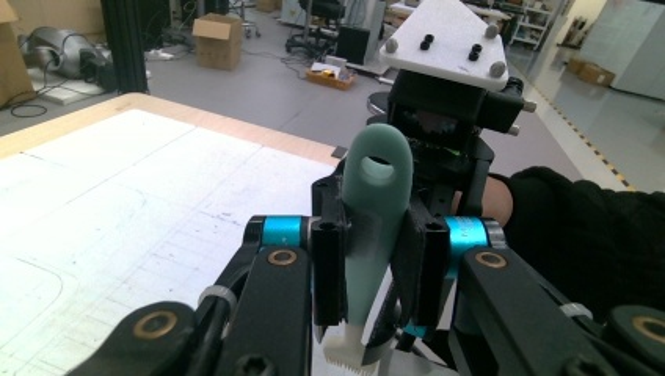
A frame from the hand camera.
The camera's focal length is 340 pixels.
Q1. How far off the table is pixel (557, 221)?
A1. around 13.1 cm

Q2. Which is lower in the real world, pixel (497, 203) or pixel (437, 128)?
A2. pixel (497, 203)

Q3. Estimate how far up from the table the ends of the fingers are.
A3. around 20.9 cm

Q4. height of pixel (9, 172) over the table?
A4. around 0.0 cm

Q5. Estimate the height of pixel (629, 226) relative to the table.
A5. around 13.8 cm

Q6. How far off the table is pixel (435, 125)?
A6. around 21.9 cm

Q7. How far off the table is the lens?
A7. around 27.4 cm

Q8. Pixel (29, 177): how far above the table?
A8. around 0.0 cm

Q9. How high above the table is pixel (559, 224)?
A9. around 13.0 cm

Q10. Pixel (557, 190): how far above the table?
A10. around 15.2 cm

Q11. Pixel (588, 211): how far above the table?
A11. around 14.4 cm

